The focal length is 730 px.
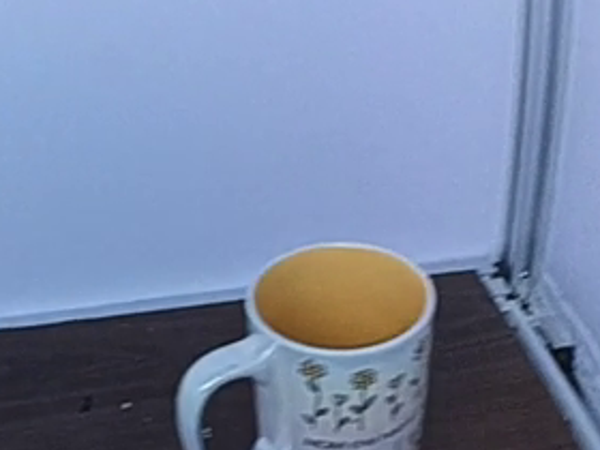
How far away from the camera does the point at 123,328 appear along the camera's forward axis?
1.679 ft

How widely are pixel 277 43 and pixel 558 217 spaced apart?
0.824 ft

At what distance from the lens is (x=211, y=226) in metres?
0.541

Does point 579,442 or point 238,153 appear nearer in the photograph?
point 579,442

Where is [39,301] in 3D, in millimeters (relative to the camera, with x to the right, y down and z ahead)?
(-205, 59, 545)

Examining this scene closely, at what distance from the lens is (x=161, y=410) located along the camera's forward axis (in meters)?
0.440

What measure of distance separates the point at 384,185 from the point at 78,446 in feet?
0.956

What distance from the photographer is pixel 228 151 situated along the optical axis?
0.516 metres

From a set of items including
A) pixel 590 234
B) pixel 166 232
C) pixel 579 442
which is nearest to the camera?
pixel 579 442

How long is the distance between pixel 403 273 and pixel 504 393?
0.471ft

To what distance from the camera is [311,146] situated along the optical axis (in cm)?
52.5

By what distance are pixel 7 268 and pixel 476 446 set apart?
36.5cm

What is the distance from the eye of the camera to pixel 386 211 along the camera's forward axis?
22.10 inches

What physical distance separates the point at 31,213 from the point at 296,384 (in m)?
0.289

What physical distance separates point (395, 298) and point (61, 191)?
27.1 cm

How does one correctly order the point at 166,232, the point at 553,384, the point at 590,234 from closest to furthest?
the point at 553,384 < the point at 590,234 < the point at 166,232

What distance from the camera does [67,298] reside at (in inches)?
21.56

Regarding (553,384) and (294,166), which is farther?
(294,166)

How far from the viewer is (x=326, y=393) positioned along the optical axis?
31.2cm

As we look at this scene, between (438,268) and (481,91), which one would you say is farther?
(438,268)

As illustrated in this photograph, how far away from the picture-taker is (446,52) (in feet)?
1.664

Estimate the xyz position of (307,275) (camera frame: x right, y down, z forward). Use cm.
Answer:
(0.4, 2.5, 36.7)

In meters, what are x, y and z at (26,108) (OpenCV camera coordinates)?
(-0.186, -0.083, 0.473)
